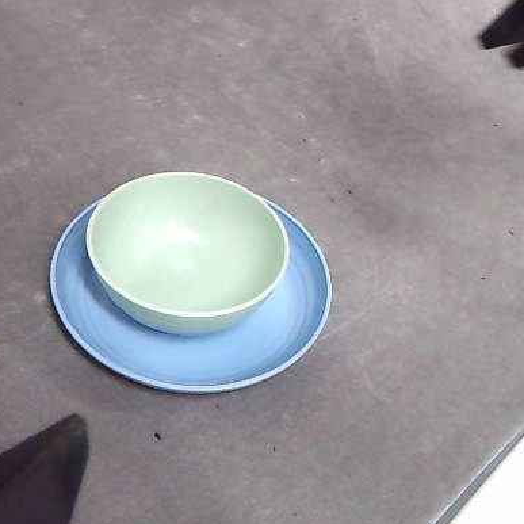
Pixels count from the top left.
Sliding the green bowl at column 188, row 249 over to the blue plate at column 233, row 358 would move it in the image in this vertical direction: down.
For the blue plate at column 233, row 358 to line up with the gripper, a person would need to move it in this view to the right.
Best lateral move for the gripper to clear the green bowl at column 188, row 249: right.
